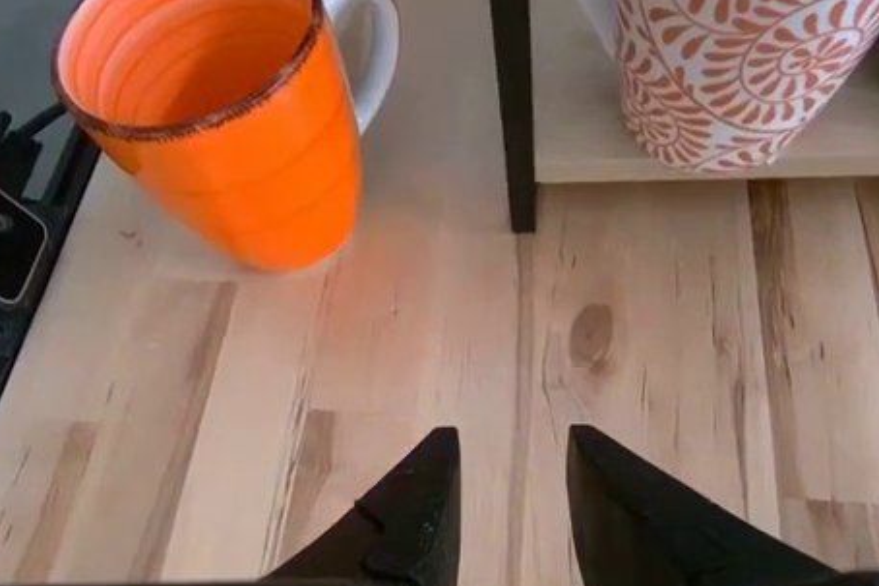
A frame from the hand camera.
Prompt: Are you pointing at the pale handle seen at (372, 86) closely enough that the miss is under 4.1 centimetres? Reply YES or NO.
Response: NO

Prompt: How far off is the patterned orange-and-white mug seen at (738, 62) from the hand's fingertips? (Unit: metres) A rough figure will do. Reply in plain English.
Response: The gap between the jaw tips and the patterned orange-and-white mug seen at (738, 62) is about 0.13 metres.

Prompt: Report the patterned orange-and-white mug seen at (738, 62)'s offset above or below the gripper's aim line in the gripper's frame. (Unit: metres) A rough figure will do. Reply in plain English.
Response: For the arm to point straight at the patterned orange-and-white mug seen at (738, 62), its up/down shift in the end effector's frame is 0.07 metres up.

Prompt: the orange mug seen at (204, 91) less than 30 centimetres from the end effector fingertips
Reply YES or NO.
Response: YES

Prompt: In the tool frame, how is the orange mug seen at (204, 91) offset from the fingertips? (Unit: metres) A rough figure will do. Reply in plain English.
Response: In the gripper's own frame, the offset from the fingertips to the orange mug seen at (204, 91) is 0.11 metres left, 0.06 metres up and 0.17 metres forward.

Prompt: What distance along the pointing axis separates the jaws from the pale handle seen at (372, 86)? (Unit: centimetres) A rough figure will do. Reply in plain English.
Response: The approach depth from the fingertips to the pale handle seen at (372, 86) is about 17 centimetres.

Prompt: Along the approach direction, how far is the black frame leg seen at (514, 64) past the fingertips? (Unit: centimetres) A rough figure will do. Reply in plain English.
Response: The black frame leg seen at (514, 64) lies ahead of the gripper tips, along the gripper axis, by 9 centimetres.

